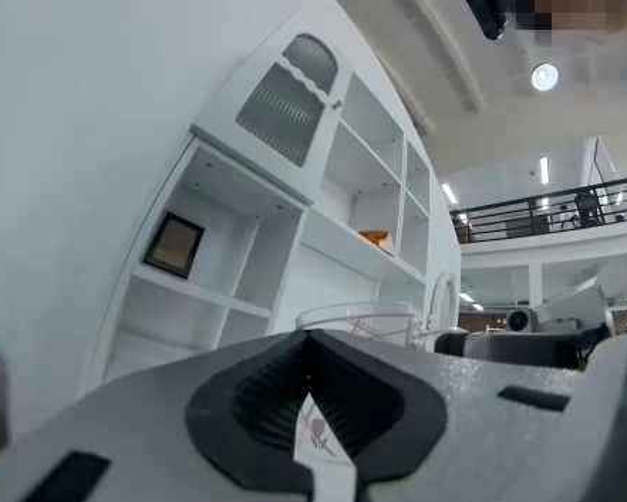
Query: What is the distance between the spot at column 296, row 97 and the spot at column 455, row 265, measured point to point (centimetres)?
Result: Roughly 224.8 cm.
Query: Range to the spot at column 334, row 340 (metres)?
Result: I'd say 0.101 m.
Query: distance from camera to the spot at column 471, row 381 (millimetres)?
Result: It's about 51 mm away.
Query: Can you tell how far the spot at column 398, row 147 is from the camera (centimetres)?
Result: That's 86.2 cm.
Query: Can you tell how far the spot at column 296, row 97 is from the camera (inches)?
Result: It's roughly 18.4 in from the lens.
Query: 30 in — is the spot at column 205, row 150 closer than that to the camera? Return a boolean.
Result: True
